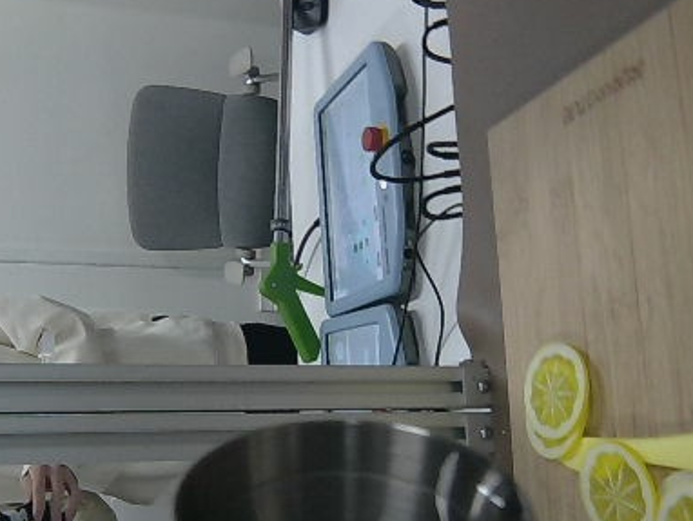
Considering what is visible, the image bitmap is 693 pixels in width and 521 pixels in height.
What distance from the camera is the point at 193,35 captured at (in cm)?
276.4

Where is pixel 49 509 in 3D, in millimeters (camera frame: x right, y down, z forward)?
(-450, 377, 1227)

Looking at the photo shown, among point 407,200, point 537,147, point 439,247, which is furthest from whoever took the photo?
point 407,200

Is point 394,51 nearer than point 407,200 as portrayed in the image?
No

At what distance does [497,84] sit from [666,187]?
0.213 m

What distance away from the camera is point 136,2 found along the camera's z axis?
2709 millimetres

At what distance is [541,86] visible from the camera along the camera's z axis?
1.926ft

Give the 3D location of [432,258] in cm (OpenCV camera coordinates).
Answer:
(9.1, -0.1, 90.8)

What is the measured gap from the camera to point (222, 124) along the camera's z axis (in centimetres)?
232.5

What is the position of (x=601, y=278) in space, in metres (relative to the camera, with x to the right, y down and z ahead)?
(0.144, 0.011, 0.495)

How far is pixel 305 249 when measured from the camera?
4.139ft

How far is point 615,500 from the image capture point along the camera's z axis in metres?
0.460

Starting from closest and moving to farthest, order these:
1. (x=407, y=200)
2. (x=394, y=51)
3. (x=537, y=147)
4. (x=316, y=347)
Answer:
(x=537, y=147) < (x=407, y=200) < (x=394, y=51) < (x=316, y=347)

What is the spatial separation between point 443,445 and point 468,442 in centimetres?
41.0

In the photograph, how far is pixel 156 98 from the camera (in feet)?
7.432

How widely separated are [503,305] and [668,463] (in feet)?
0.587

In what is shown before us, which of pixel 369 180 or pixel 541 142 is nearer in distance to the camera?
pixel 541 142

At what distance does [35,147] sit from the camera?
2.497 m

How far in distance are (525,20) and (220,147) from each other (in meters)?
1.784

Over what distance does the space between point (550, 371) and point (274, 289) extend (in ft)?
2.082

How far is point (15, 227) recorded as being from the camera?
2423 millimetres

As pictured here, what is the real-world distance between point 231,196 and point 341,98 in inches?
47.34

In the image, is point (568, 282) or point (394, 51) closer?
point (568, 282)
